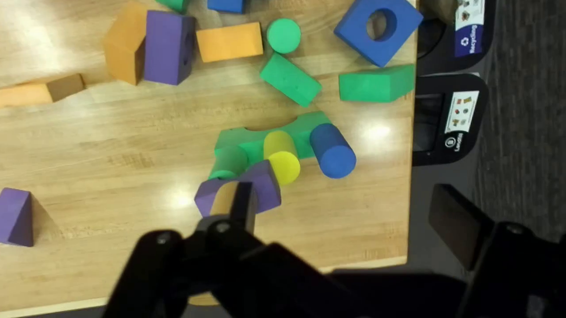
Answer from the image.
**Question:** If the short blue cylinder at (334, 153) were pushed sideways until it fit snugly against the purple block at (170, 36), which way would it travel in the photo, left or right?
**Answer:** left

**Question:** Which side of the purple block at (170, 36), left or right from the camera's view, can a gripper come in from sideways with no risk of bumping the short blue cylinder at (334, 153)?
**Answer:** left

